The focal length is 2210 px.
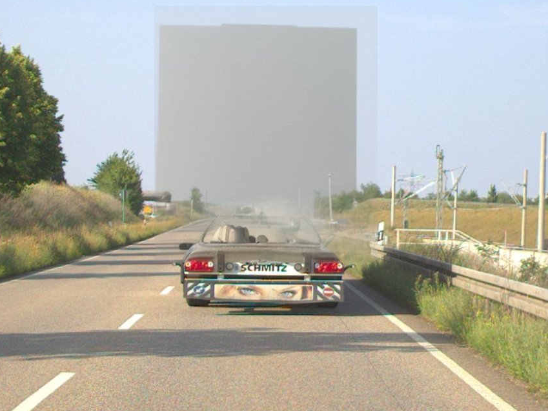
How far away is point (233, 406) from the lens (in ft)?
56.6

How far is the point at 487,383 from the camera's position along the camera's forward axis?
19.9m

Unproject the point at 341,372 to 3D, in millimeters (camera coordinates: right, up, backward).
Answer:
(639, -1582, -21075)

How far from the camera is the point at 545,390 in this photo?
1905 centimetres

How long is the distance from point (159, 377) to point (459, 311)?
29.3 feet

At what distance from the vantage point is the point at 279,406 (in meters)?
17.3

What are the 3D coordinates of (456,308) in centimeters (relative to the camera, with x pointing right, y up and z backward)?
(248, -139, -2993)

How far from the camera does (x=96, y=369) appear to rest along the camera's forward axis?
68.6ft

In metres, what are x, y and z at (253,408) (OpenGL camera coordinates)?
(-0.15, -1.57, -17.12)

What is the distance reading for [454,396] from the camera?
18.6 meters

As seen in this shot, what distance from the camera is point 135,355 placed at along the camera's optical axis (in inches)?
903

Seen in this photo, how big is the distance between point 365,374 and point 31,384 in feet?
11.1

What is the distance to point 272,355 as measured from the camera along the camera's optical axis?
2359cm

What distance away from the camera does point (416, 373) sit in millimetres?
21259

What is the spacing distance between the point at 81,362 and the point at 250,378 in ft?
8.12
